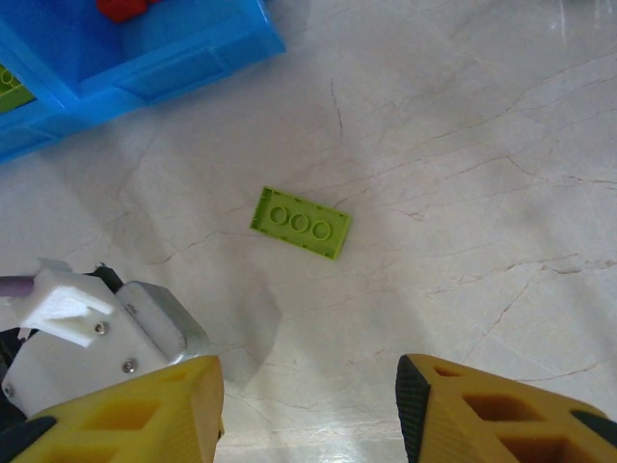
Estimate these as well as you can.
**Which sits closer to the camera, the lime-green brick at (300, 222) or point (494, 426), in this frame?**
Point (494, 426)

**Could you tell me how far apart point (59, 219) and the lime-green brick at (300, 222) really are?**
About 22.0 centimeters

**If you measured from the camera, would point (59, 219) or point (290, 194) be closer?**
Point (290, 194)

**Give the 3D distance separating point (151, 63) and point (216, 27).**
About 4.9 centimeters

